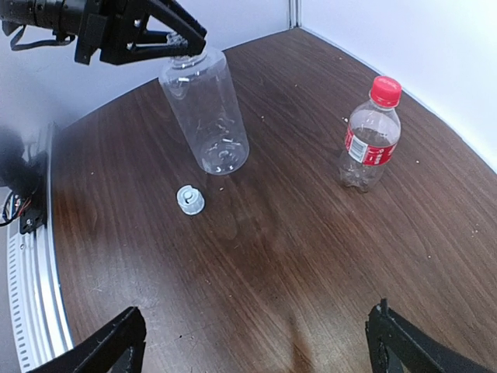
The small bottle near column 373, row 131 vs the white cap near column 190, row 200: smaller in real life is the white cap.
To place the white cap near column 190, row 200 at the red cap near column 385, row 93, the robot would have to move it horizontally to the right in the image.
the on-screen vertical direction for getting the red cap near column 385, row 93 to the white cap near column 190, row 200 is down
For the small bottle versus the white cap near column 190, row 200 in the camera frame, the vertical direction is up.
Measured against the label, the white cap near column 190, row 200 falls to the left in the image.
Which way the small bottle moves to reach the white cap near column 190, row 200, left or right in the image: left.
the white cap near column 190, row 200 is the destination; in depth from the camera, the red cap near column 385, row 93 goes farther
